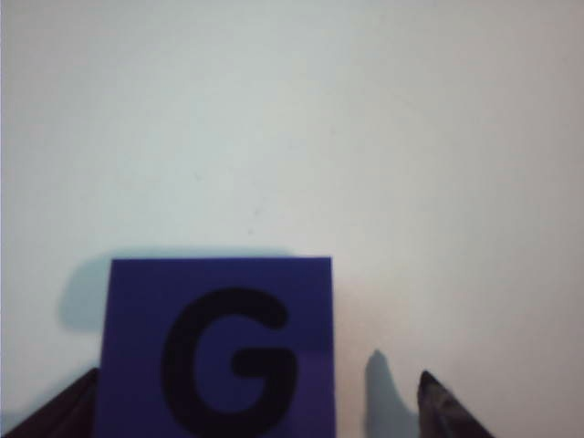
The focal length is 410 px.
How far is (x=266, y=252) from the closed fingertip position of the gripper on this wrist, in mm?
55

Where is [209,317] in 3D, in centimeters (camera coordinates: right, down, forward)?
(-2.0, 2.1, 9.0)

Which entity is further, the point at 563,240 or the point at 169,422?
the point at 563,240

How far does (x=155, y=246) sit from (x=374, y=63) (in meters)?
0.107

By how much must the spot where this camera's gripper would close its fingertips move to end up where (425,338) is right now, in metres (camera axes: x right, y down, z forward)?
(0.051, 0.002, 0.043)

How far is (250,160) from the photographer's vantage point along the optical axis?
0.151m

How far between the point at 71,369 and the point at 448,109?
0.159 m

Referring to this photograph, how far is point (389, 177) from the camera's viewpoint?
15.1 centimetres

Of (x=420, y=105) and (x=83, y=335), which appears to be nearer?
(x=83, y=335)

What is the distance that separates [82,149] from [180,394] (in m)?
0.104

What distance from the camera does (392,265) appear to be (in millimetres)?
143

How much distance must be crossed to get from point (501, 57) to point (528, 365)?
115 mm

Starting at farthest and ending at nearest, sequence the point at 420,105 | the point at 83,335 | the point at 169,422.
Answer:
the point at 420,105 > the point at 83,335 > the point at 169,422

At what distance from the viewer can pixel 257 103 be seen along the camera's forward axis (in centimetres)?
15.6

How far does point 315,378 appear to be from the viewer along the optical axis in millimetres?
88

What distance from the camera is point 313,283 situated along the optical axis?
0.303ft

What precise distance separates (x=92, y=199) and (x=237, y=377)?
0.305ft

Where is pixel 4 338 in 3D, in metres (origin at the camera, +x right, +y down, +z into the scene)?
(-0.096, 0.039, 0.135)

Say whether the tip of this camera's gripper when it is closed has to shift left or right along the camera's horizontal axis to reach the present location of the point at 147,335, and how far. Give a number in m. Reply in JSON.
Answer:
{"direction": "left", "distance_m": 0.023}

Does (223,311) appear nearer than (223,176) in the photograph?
Yes

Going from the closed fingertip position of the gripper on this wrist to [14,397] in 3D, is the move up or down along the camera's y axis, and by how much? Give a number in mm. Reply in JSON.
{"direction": "down", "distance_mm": 18}

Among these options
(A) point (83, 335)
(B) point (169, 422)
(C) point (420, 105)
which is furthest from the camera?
(C) point (420, 105)

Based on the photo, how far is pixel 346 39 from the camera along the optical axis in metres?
0.164

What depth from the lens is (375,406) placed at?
13.3 cm

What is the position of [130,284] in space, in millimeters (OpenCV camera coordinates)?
(-37, 14, 92)

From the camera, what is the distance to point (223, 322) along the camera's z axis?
0.090 metres

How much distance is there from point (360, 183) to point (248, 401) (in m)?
0.088
